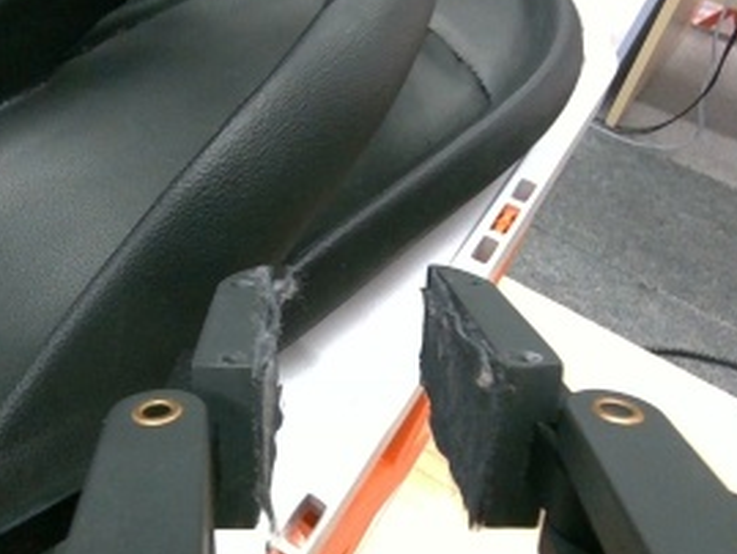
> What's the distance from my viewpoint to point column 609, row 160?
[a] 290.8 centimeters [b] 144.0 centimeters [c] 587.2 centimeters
b
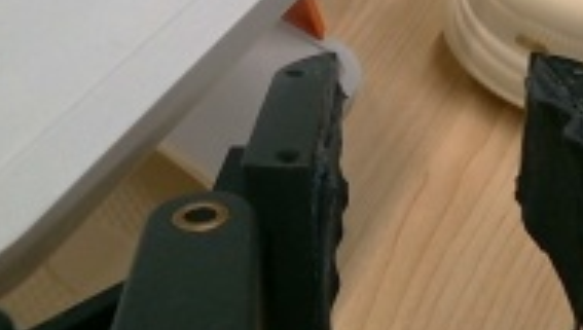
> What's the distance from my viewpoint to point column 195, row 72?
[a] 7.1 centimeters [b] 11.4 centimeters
b
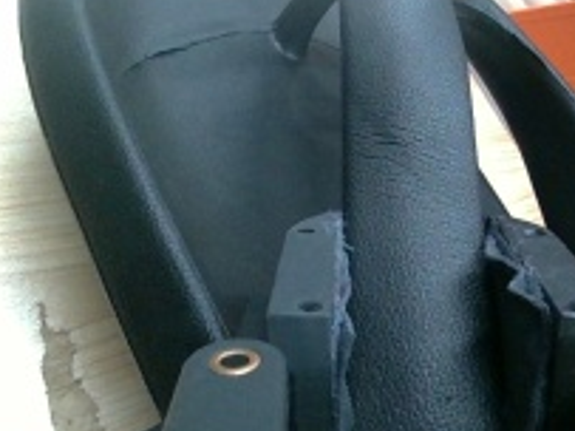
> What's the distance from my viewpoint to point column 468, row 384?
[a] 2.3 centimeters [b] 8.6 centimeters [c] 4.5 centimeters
b
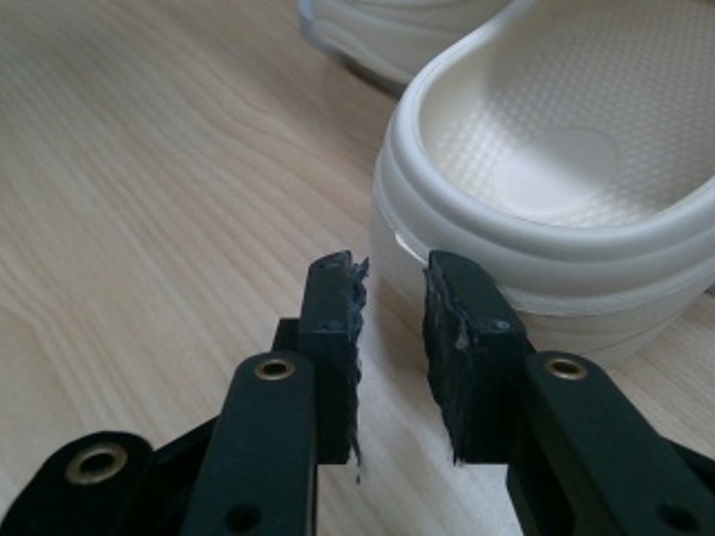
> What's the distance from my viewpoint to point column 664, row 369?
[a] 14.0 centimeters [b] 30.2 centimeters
a
